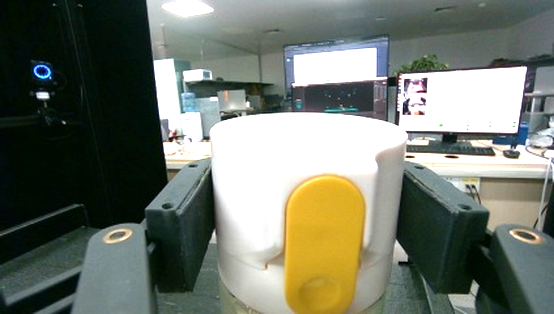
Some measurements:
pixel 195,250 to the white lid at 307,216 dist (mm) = 34
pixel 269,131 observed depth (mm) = 86
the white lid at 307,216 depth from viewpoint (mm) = 67
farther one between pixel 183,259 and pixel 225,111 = pixel 225,111
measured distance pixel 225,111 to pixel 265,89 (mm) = 2211
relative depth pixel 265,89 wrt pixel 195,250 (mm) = 6810
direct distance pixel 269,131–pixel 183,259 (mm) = 43
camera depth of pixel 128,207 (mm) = 1190
